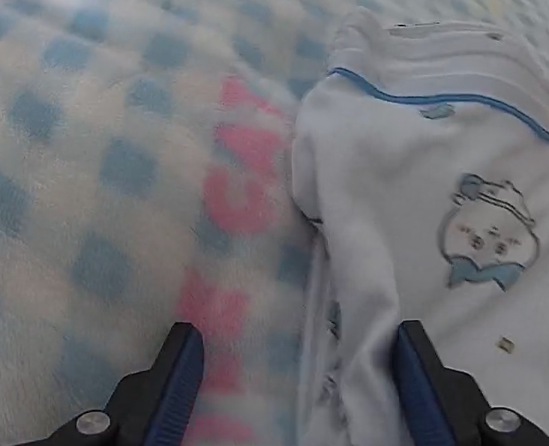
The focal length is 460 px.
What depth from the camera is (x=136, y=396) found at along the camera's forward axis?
0.08 m

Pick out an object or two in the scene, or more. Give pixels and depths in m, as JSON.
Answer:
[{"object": "fleece blanket", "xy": [18, 136], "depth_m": 0.106}, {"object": "white garment", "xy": [453, 197], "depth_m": 0.136}]

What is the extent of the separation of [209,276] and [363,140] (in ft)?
0.20

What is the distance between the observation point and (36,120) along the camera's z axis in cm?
11.1

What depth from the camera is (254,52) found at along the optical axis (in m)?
0.17

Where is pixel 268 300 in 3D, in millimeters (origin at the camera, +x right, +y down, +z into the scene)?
(-2, 21, 124)

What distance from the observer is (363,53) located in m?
0.16

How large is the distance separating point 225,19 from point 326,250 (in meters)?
0.11

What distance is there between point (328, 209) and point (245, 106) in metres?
0.05

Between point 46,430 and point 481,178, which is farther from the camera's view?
point 481,178

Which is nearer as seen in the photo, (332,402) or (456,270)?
(332,402)

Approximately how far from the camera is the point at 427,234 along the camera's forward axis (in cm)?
13.1

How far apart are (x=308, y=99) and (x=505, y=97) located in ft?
0.24

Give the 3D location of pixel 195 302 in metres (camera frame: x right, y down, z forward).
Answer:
(-0.020, 0.020, 0.114)

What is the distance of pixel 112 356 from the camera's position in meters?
0.10

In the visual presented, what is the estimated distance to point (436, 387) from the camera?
86 mm

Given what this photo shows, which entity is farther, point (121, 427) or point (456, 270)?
point (456, 270)

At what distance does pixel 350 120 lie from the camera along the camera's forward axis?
0.14 metres
